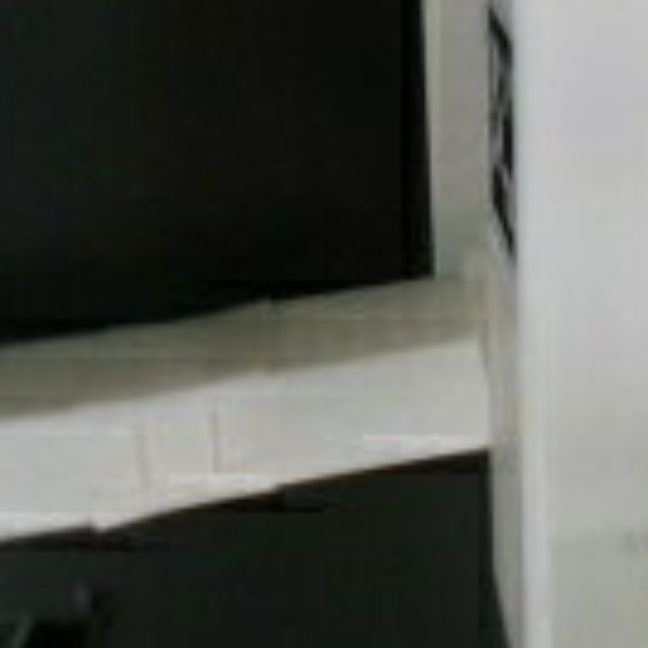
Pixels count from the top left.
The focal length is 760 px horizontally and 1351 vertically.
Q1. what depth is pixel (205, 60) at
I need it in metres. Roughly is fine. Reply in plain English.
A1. Its depth is about 0.22 meters.

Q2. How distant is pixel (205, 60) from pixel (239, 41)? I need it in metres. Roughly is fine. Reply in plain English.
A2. approx 0.01 meters

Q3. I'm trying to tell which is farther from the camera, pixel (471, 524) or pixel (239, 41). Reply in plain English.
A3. That's pixel (471, 524).

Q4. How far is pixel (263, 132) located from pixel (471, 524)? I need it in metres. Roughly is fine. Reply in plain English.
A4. 0.10 meters or so.

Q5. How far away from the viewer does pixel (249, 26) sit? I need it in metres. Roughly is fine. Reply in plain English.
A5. Maybe 0.22 meters.

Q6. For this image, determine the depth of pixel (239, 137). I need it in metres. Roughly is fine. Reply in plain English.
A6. I'd estimate 0.23 meters.

